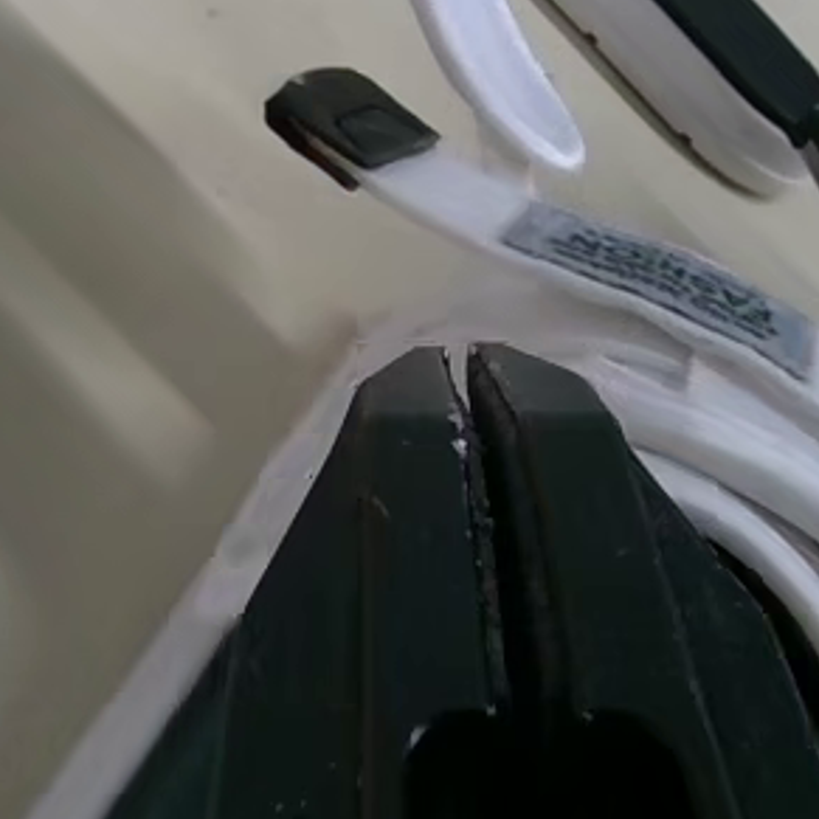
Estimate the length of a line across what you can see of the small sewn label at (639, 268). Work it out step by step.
Actual span ≈ 3.6 cm
Endpoints: (521, 215), (811, 345)
Apparent span = √((811 − 521)² + (345 − 215)²) = 318 px
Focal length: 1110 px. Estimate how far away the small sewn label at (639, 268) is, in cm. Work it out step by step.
Depth = focal length × actual span ÷ apparent span = 1110 × 3.6 ÷ 318 = 12.6 cm
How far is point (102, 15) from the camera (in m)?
0.214
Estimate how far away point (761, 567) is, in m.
0.110
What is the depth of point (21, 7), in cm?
20.2
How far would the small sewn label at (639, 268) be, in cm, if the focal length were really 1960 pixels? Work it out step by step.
Depth = focal length × actual span ÷ apparent span = 1960 × 3.6 ÷ 318 = 22.2 cm
